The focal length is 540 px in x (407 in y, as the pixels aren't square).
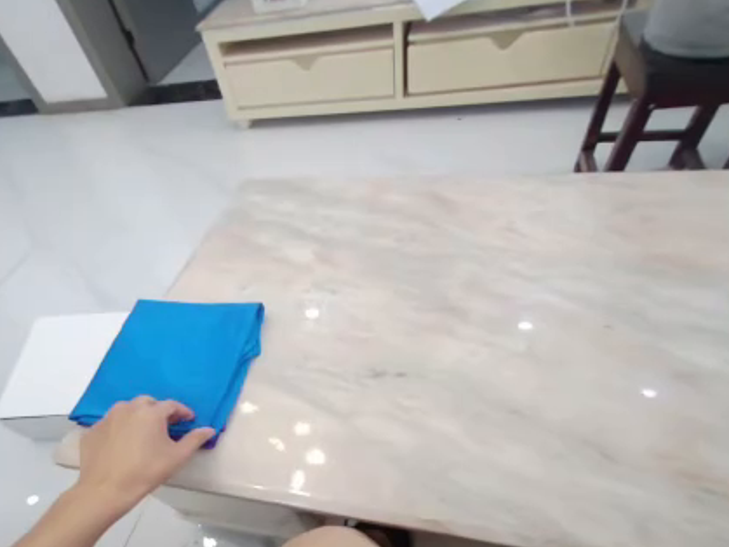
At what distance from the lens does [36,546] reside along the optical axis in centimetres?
29.8

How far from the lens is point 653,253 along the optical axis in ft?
2.42

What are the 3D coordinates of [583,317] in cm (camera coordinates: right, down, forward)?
(23.7, 7.0, 65.2)

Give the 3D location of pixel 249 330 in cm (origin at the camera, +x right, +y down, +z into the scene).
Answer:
(-13.9, 9.1, 63.0)

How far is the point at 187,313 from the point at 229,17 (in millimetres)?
1680

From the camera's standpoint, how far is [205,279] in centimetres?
77.0

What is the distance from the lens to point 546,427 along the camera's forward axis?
1.711 feet

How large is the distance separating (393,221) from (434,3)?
52.93 inches

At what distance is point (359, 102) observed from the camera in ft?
6.88

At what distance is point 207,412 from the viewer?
535 millimetres

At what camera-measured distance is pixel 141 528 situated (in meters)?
0.82

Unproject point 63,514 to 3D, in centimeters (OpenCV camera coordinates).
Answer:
(-22.3, 23.5, 33.7)

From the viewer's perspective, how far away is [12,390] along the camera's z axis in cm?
95.6

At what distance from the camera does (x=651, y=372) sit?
0.58 meters

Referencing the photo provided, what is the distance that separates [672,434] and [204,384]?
454 millimetres
